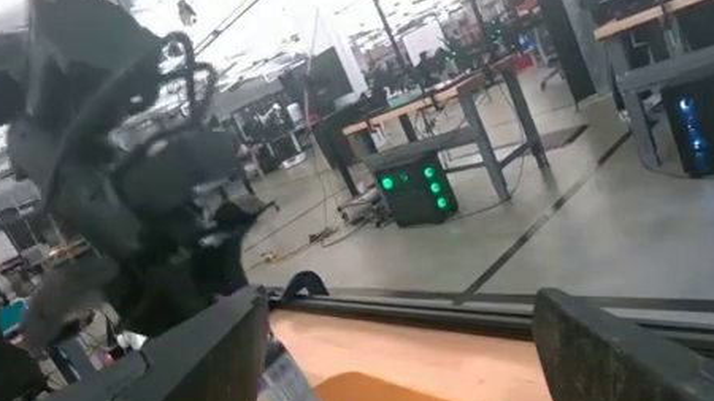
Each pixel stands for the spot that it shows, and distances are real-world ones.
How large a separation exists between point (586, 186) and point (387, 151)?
141.7 cm

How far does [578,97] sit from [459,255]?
7.851 ft

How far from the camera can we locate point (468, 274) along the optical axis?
105.92 inches

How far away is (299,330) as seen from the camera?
2.320ft

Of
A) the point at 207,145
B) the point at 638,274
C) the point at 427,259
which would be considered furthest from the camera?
the point at 427,259

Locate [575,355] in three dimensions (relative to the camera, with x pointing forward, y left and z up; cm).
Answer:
(8.9, -3.8, -2.7)

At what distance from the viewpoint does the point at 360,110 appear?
4.33 m

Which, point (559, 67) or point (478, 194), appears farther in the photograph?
point (559, 67)

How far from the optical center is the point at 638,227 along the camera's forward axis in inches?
94.57

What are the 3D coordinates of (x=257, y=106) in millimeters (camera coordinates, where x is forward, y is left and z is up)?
(4954, 947, 889)

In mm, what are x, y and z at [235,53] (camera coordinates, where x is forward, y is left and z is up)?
(4972, 1160, 1405)

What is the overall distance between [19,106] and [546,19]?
4.57 metres

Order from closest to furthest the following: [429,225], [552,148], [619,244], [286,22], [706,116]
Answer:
[619,244] < [706,116] < [429,225] < [552,148] < [286,22]

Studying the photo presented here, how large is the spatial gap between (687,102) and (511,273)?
4.015 ft

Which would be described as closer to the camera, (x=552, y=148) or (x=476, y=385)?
(x=476, y=385)

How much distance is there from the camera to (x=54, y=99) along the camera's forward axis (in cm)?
28.7

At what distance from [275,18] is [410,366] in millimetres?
4745

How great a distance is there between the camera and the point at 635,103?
116.14 inches

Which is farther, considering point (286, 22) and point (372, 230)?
point (286, 22)

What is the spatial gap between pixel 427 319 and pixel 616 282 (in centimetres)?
181.5

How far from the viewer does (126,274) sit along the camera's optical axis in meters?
0.28

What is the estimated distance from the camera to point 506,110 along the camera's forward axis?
458.5 cm

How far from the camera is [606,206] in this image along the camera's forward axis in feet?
9.02
